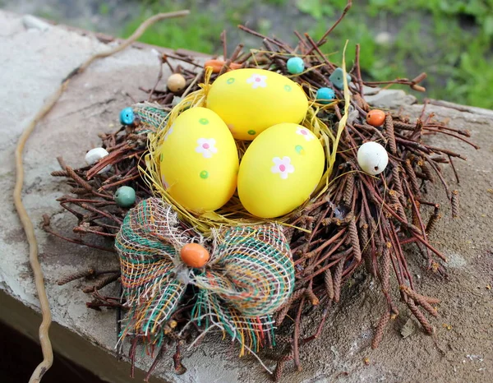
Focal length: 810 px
please estimate depth for the yellow easter egg at pixel <199, 160>
Use a full sentence.
The yellow easter egg at pixel <199, 160> is at a depth of 17.1 inches.
What's the distance to the plaid woven ribbon at pixel <215, 285> from the camera position? Use a full sentence.
The plaid woven ribbon at pixel <215, 285> lies at roughly 16.0 inches from the camera.
What depth does the camera see the nest of twigs at pixel <324, 218> at? Use a full sentence.
In this image, the depth of the nest of twigs at pixel <324, 218> is roughly 17.3 inches.
how far the plaid woven ribbon at pixel <215, 285> from the nest of twigs at pixel <324, 218>
Use a full sentence.
Taking depth into account, the plaid woven ribbon at pixel <215, 285> and the nest of twigs at pixel <324, 218> are 2.9 inches apart.
Report the point-to-point distance between the yellow easter egg at pixel <199, 160> and point <220, 270>. Use a full sentence.
The estimated distance from point <220, 270> to the yellow easter egg at pixel <199, 160> is 2.4 inches.
Next, the distance between point <396, 163> and point <345, 178>. Use a full sentence.
The vector from point <396, 163> to point <345, 178> has a length of 1.2 inches.
How far is point <345, 178> from where the picture was taken? Use a full sentence.
The photo places point <345, 178> at a depth of 17.9 inches.
